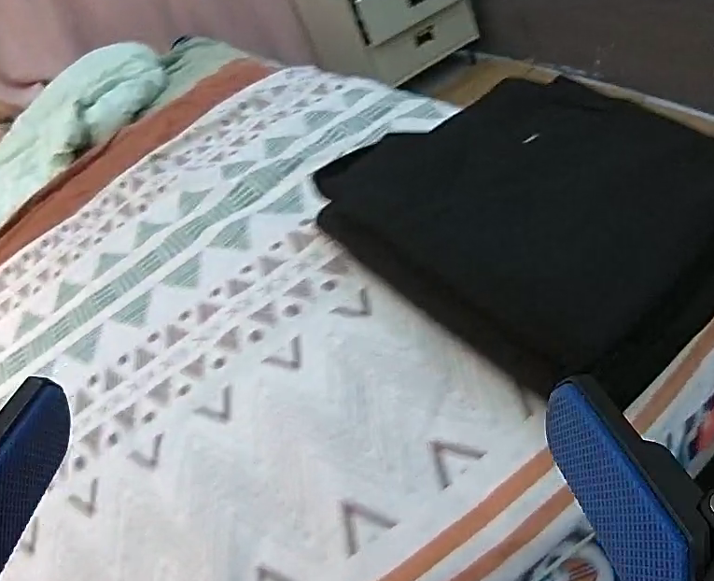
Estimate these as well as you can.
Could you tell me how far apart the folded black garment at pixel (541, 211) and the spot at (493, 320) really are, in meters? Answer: Just about 0.092 meters.
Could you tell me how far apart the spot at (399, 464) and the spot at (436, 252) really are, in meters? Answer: Just about 0.164 meters.
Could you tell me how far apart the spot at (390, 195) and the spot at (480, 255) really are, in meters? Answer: Just about 0.114 meters.
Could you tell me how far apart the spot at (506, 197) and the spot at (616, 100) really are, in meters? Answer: Just about 0.161 meters.
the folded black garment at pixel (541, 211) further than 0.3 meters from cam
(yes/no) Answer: yes
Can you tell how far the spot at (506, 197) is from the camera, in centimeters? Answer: The depth is 44.9 centimeters.
